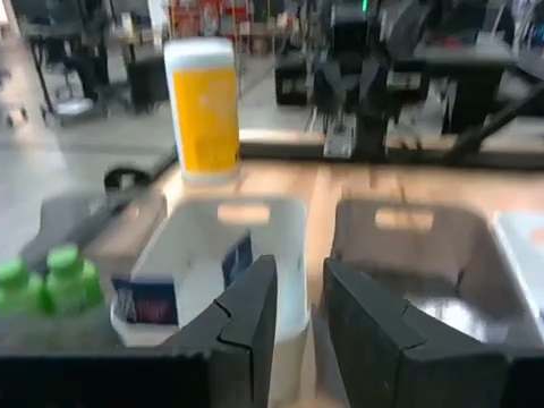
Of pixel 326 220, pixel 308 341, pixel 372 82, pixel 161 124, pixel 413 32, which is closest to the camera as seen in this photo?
pixel 308 341

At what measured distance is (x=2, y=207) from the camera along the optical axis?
2434mm

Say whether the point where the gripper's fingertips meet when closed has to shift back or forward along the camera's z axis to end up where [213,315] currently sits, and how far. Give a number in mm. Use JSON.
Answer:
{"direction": "back", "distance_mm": 41}

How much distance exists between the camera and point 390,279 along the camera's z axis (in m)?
0.39

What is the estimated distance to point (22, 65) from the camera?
418.4 centimetres

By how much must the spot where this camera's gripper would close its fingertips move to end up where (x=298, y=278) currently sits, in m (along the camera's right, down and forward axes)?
(0.019, 0.057, 0.274)

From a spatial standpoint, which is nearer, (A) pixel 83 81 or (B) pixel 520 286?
(B) pixel 520 286

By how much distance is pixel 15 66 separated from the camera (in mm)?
4190

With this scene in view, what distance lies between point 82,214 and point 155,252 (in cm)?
15.1

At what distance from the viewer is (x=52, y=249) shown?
40.0cm

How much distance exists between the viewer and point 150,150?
131.78 inches

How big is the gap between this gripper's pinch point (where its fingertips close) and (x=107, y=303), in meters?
0.20

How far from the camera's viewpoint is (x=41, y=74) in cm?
393.5

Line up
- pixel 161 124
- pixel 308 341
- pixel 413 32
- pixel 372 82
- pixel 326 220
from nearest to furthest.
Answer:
pixel 308 341 → pixel 372 82 → pixel 326 220 → pixel 413 32 → pixel 161 124

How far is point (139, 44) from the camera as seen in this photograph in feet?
15.26

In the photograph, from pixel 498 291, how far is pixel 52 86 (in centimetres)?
506.7

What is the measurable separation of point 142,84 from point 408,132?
4.24 metres

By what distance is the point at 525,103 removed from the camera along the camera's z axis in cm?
57.7

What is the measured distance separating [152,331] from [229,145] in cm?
41.2

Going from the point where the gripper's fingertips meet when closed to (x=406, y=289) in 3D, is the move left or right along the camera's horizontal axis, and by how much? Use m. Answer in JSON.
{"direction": "right", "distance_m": 0.130}

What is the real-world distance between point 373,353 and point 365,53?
0.46 meters

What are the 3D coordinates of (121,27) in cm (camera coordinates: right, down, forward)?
(-185.5, -217.5, 448.9)

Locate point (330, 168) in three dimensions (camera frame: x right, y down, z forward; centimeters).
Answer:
(10.4, -6.4, 66.2)

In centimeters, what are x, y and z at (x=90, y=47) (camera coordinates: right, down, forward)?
(-201.9, -174.1, 402.3)

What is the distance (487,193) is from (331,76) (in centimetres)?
31.9

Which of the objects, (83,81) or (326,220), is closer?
(326,220)

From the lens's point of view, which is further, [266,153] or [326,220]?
[266,153]
